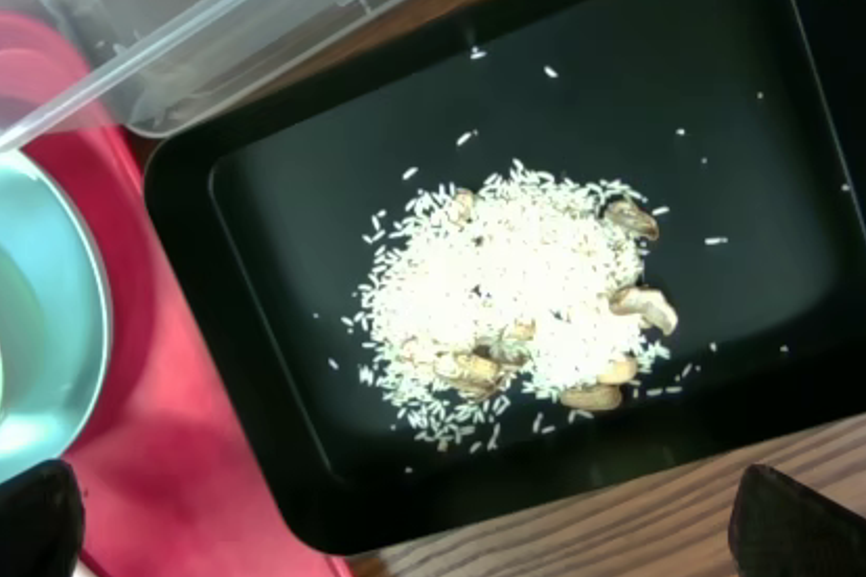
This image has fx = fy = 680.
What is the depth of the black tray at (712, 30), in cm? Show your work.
Actual size ≈ 19.6 cm
Edges: (480, 5), (677, 465)
Apparent size = sqrt((677 - 480)^2 + (465 - 5)^2) = 500 px
Distance from the camera = focal length * actual size / apparent size = 680 * 19.6 / 500 = 26.7 cm
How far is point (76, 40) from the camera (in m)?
0.288
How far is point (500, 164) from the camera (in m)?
0.280
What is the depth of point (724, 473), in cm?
29.2
